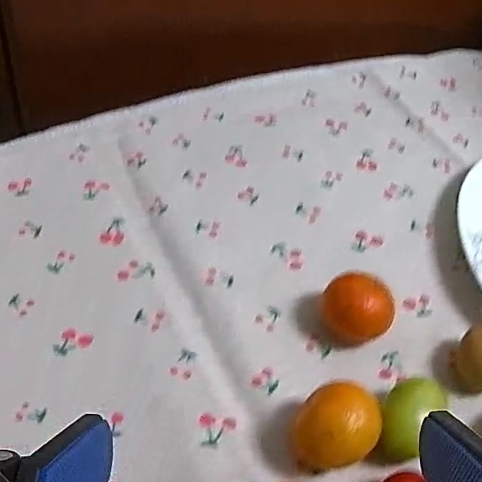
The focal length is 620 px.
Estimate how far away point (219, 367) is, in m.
0.261
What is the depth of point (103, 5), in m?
0.373
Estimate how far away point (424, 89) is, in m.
0.425
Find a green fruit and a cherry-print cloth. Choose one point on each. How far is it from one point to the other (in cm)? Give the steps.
Green fruit: pixel (411, 399), depth ~ 23.2 cm
Cherry-print cloth: pixel (134, 268), depth ~ 29.4 cm
Gap across the image ~ 13.0 cm
Depth gap = 29.4 - 23.2 = 6.2 cm
Straight-line distance = sqrt(gap across the image**2 + depth gap**2) = sqrt(13.0**2 + 6.2**2) = 14.4 cm
